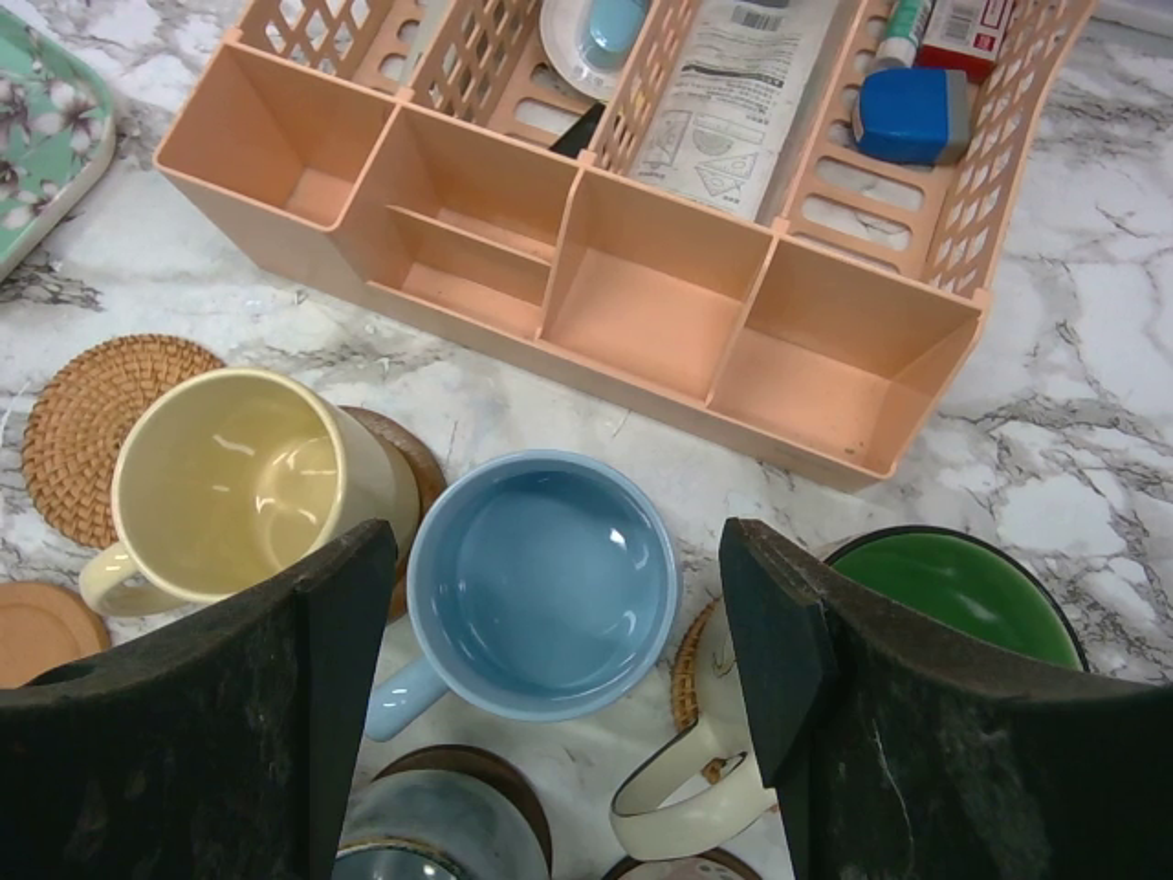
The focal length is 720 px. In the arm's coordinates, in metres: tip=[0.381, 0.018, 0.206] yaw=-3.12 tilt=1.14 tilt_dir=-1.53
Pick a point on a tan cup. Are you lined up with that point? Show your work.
Tan cup: pixel (242, 472)
Going straight down, the gripper lands at: (576, 586)
Gap right in the picture ≈ -0.146 m
Gap up in the picture ≈ 0.048 m
Picture right, in the arm's axes = (cos(yaw), sin(yaw)) = (cos(-3.12), sin(-3.12)) = (-1.000, -0.022)
Picture up, in the arm's axes = (-sin(yaw), cos(yaw)) = (0.022, -1.000)
Move = gap right × picture right + gap up × picture up = -0.146 × (-1.000, -0.022) + 0.048 × (0.022, -1.000) = (0.147, -0.045) m
New position = tip + move = (0.381, 0.018) + (0.147, -0.045) = (0.528, -0.027) m
Distance to move = √(0.147² + (-0.045)²) = 0.154 m
Lined up (within 0.02 m)? 0.154 ≥ 0.02, so no
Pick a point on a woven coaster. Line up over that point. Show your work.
Woven coaster: pixel (92, 404)
Going straight down, the gripper lands at: (576, 586)
Gap right in the picture ≈ -0.238 m
Gap up in the picture ≈ 0.088 m
Picture right, in the arm's axes = (cos(yaw), sin(yaw)) = (cos(-3.12), sin(-3.12)) = (-1.000, -0.022)
Picture up, in the arm's axes = (-sin(yaw), cos(yaw)) = (0.022, -1.000)
Move = gap right × picture right + gap up × picture up = -0.238 × (-1.000, -0.022) + 0.088 × (0.022, -1.000) = (0.240, -0.083) m
New position = tip + move = (0.381, 0.018) + (0.240, -0.083) = (0.621, -0.065) m
Distance to move = √(0.240² + (-0.083)²) = 0.254 m
Lined up before moving (within 0.02 m)? 0.254 ≥ 0.02, so no
